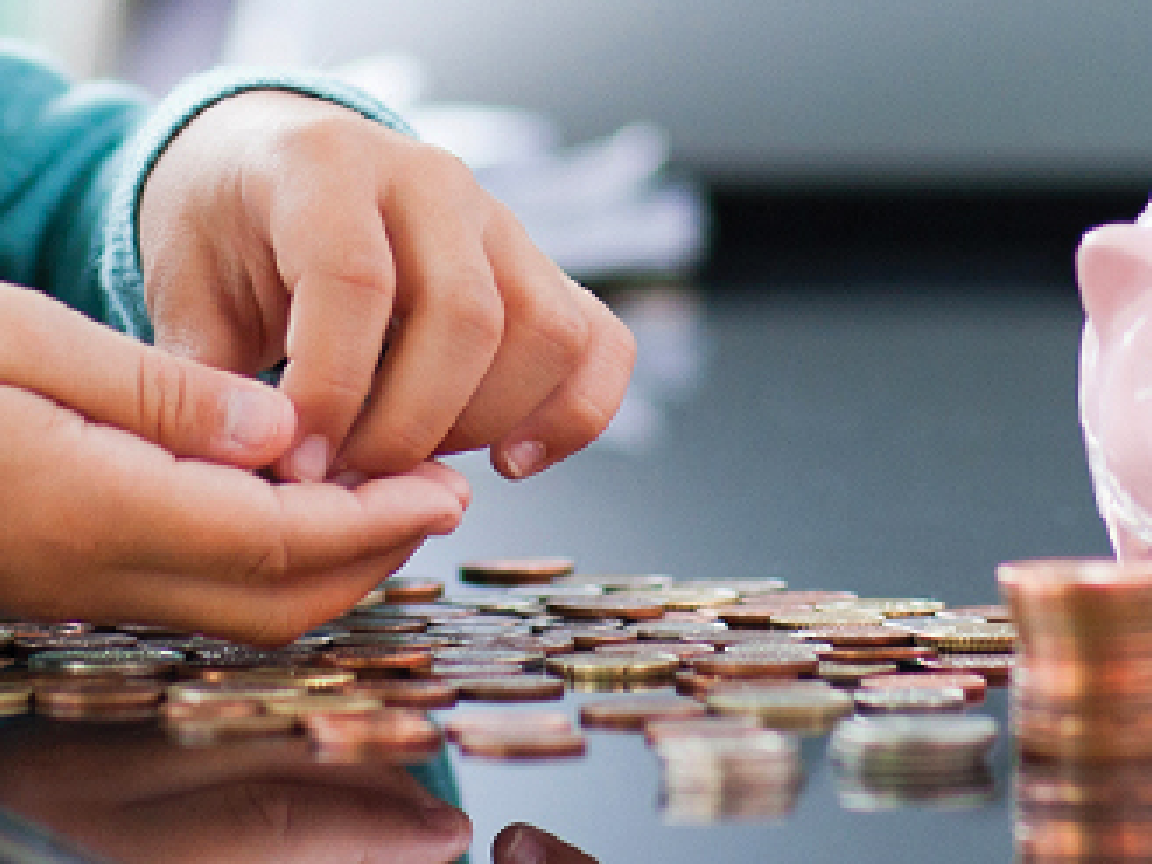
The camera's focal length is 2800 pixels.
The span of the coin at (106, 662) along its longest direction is 2.5 centimeters.
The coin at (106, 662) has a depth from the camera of 47.5 centimeters.
